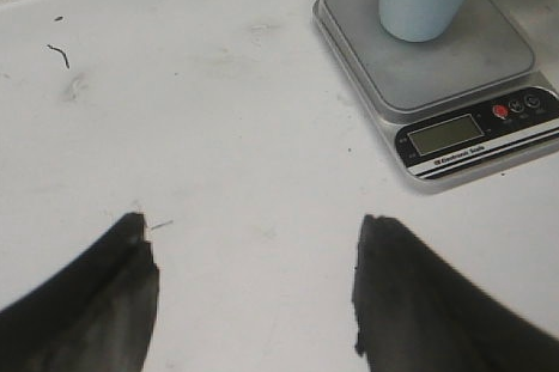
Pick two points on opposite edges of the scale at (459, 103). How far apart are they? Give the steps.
Actual span ~ 14.3 cm
Opposite edges: (369, 110), (515, 26)
Apparent span = sqrt((515 - 369)**2 + (110 - 26)**2) = 168 px
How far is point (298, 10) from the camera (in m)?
0.55
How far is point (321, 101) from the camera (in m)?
0.49
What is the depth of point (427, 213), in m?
0.43
